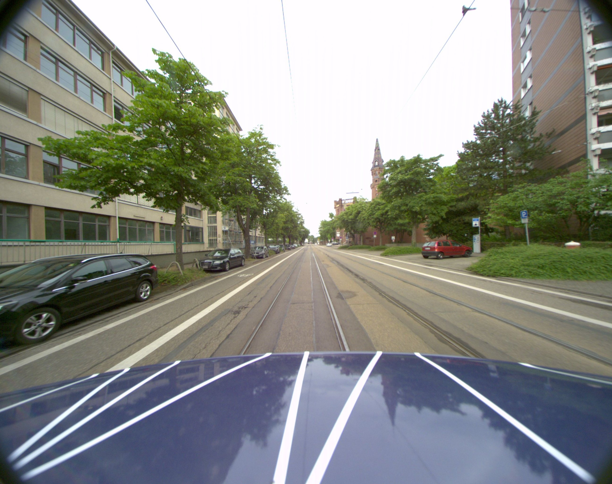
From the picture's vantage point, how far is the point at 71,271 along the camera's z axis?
4.85 metres

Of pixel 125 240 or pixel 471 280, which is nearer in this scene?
pixel 471 280

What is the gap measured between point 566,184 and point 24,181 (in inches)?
1399

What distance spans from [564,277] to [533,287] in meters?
1.66

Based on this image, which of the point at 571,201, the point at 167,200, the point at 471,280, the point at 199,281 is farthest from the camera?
the point at 571,201

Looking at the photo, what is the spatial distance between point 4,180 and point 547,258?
94.7ft

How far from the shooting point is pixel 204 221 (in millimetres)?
38268

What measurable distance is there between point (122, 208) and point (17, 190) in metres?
7.77

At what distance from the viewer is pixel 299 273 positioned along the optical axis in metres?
11.7

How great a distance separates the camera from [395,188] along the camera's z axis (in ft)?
71.7

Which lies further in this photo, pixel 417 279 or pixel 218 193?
pixel 218 193

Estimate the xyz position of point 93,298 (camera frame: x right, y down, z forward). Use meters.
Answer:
(-4.87, 1.23, 4.89)

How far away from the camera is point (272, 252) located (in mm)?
30726

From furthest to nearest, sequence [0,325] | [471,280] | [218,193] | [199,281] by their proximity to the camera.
[218,193] → [199,281] → [471,280] → [0,325]

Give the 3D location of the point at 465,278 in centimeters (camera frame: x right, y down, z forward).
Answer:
(654, 142, 885)

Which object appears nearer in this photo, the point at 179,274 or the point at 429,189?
the point at 179,274

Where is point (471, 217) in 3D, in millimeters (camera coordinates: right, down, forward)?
(15783, -2549, 20611)

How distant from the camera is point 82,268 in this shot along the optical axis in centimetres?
499

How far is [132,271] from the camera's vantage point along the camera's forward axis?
20.8 feet

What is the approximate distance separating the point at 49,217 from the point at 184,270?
18547 mm

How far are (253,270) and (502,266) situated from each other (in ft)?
41.6

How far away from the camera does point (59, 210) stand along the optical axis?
16482mm

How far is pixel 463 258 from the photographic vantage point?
16.3m
